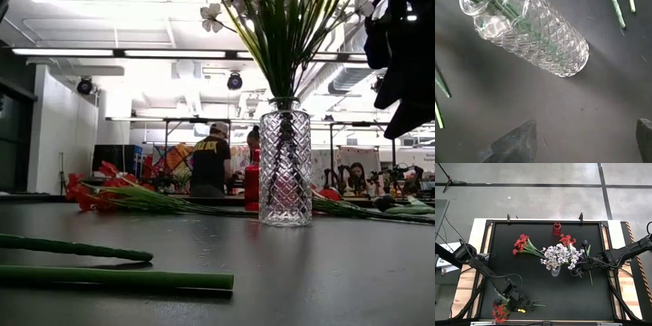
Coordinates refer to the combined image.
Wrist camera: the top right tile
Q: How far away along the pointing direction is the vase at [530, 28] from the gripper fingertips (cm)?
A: approx. 5.6 cm
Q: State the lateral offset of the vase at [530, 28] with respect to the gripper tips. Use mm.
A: 39 mm left
